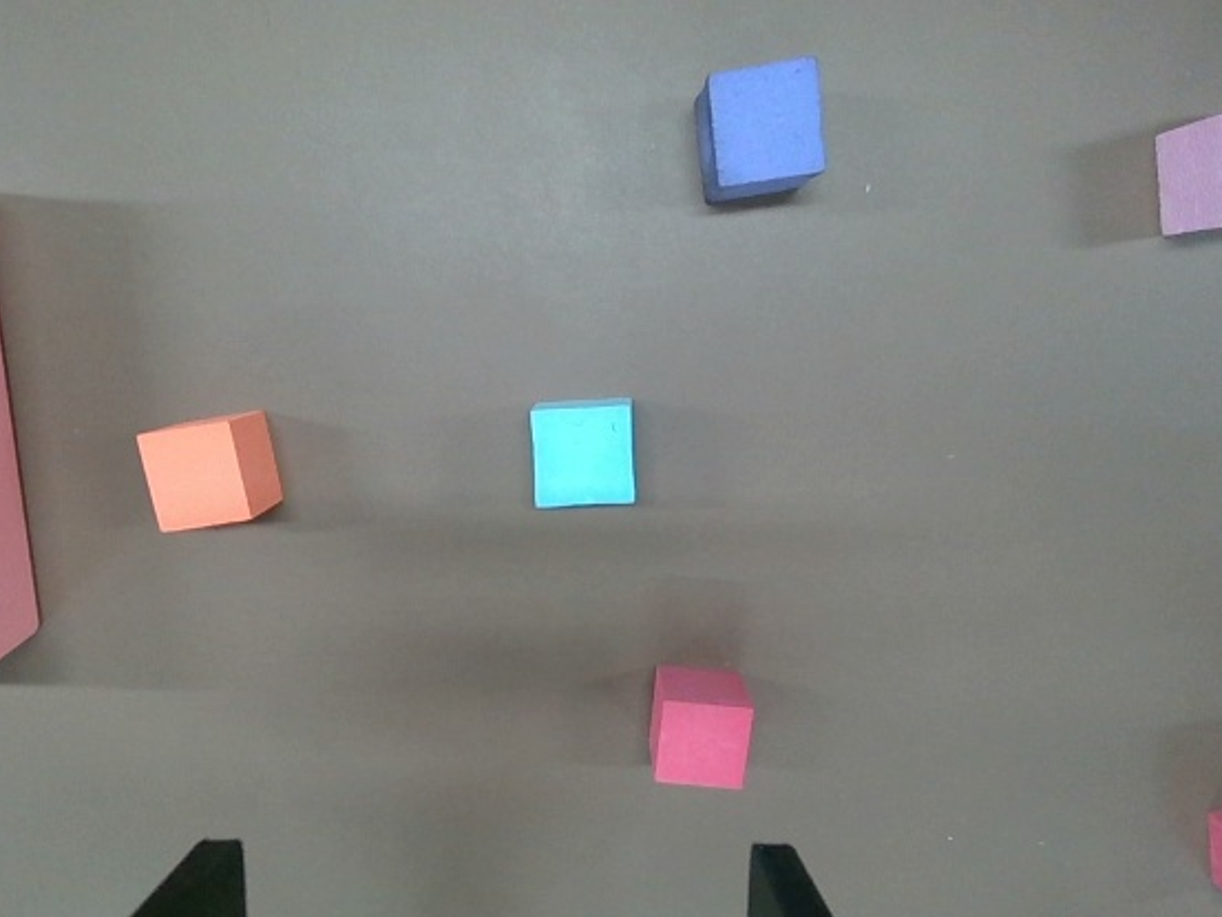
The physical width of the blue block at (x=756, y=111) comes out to 7 cm.
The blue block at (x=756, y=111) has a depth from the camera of 46 cm.
